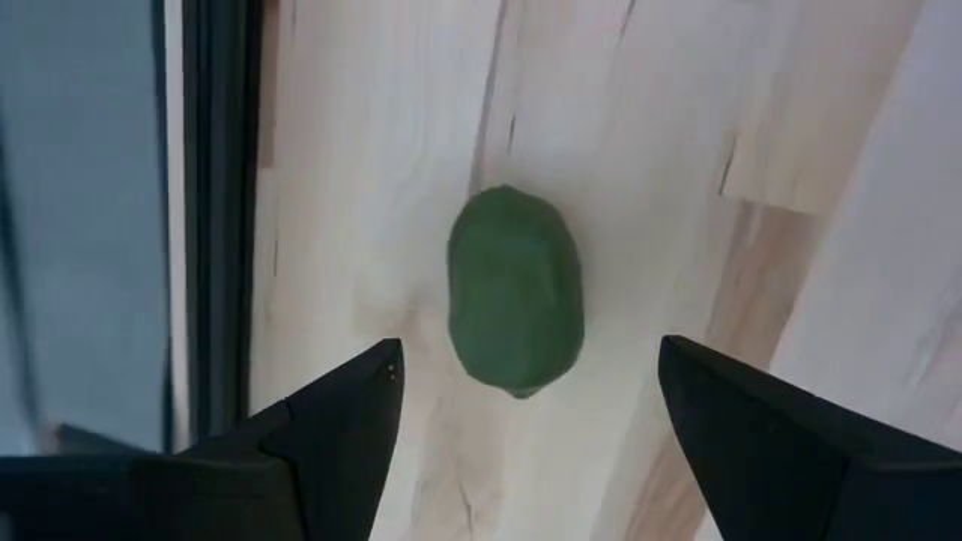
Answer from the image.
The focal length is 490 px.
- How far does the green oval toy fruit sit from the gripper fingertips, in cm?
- 4.8 centimeters
